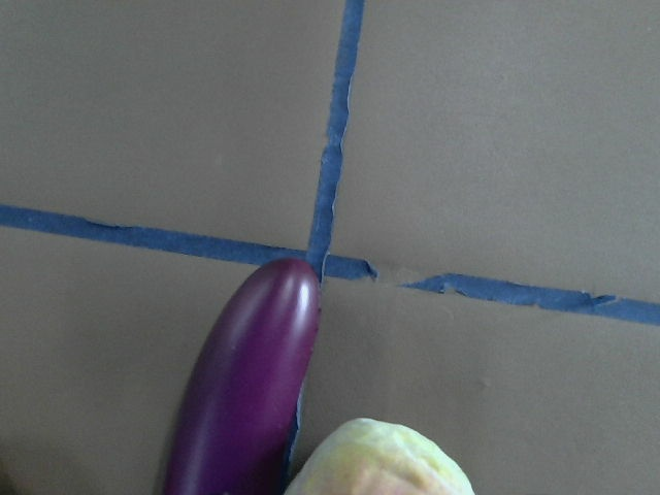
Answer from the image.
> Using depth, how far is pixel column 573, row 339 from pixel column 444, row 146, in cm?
~10.7 cm
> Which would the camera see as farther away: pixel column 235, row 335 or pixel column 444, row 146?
Pixel column 444, row 146
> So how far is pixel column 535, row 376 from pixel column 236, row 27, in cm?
~22.4 cm
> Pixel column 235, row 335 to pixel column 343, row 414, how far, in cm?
~6.3 cm
